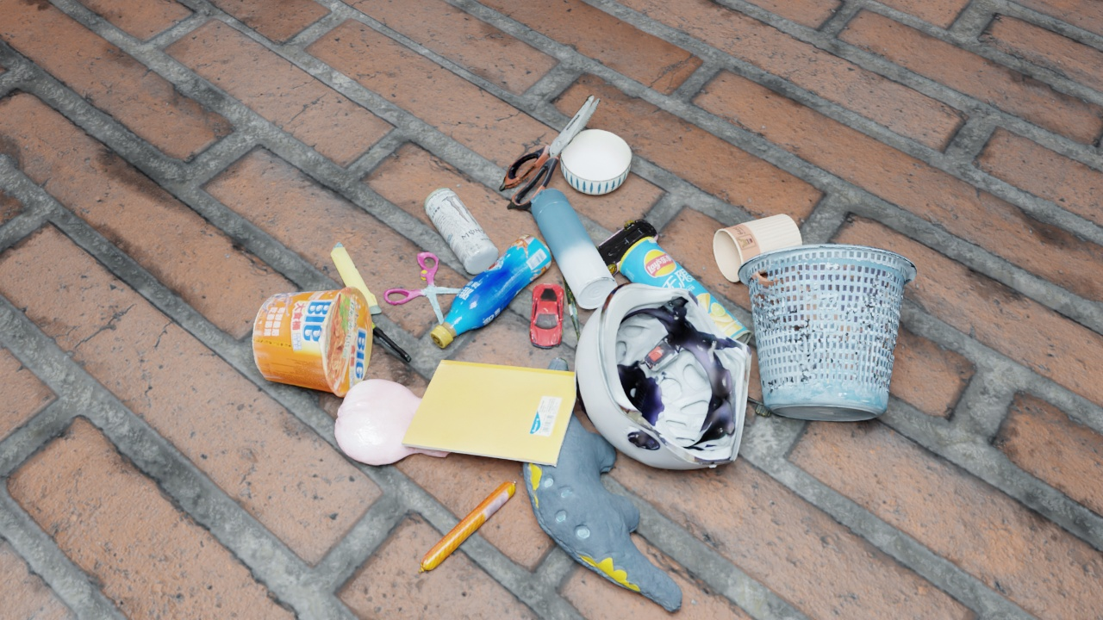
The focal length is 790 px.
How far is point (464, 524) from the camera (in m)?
0.980
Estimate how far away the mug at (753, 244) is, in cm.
119.1
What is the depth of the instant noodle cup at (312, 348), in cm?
107.2
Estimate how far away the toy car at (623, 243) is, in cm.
122.6
